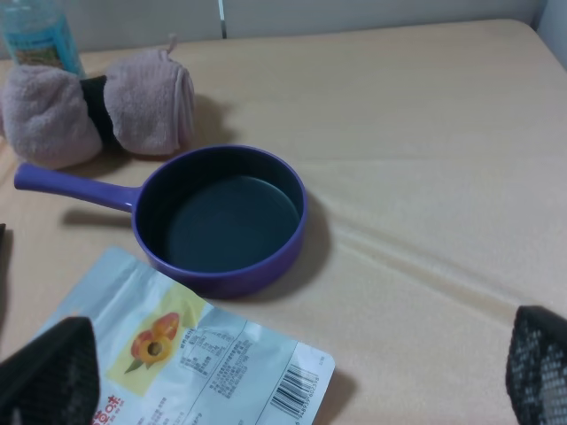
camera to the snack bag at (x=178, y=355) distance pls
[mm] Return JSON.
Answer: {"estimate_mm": 372}
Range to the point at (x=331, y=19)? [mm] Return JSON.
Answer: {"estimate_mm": 693}
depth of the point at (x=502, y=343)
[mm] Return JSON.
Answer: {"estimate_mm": 402}
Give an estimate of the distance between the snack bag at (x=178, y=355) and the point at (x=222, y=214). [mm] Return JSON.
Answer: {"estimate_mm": 149}
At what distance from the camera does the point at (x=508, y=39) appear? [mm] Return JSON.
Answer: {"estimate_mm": 669}
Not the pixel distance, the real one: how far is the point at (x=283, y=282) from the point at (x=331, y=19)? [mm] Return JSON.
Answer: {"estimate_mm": 402}
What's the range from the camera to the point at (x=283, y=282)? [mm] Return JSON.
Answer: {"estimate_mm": 438}
